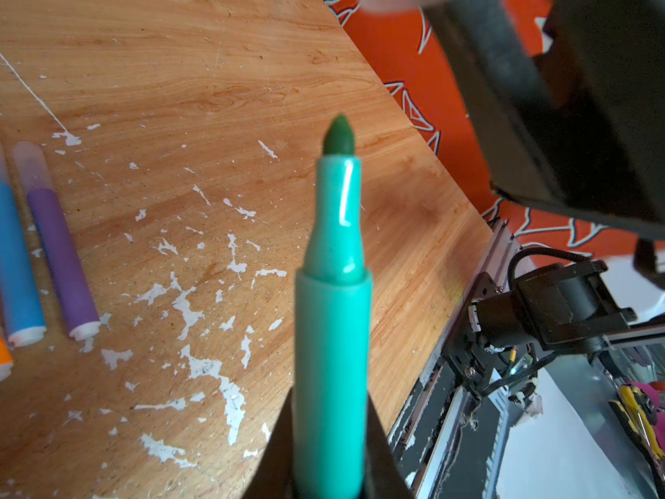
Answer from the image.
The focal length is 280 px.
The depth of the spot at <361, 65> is 55.5 cm.
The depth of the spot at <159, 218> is 22.5 cm.
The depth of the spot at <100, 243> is 19.5 cm.
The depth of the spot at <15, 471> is 14.0 cm.
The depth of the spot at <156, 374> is 18.6 cm.
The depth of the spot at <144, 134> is 24.5 cm.
